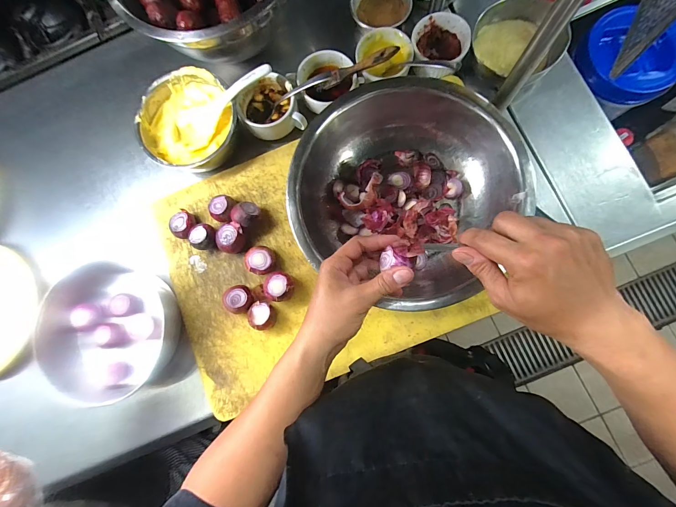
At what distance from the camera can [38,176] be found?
0.576m

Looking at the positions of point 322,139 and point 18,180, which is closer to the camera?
point 322,139

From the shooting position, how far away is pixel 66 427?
1.742 feet

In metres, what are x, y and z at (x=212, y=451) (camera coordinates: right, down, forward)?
(-0.128, 0.201, 0.315)

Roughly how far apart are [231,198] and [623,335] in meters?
0.521

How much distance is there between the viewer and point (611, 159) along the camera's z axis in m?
0.517

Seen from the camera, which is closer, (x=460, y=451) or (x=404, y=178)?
(x=460, y=451)

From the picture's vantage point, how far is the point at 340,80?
1.764 ft

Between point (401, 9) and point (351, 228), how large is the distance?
0.436 m

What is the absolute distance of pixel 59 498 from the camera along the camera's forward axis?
514 millimetres

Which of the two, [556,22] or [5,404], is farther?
[5,404]

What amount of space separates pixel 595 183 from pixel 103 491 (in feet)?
3.501

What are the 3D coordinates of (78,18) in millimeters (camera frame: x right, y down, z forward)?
(-1399, -1263, 1674)

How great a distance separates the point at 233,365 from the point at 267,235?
0.218 metres

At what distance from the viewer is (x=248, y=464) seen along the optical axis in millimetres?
294

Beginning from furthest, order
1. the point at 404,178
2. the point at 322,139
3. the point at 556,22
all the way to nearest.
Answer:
1. the point at 404,178
2. the point at 322,139
3. the point at 556,22

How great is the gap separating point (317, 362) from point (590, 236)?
0.866ft

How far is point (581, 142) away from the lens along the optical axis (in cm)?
52.8

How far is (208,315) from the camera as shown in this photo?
1.697ft

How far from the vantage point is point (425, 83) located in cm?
45.1

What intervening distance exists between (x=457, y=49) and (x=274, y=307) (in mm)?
553

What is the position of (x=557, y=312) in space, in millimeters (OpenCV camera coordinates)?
(175, 47, 249)

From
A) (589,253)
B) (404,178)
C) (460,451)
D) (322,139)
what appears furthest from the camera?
(404,178)
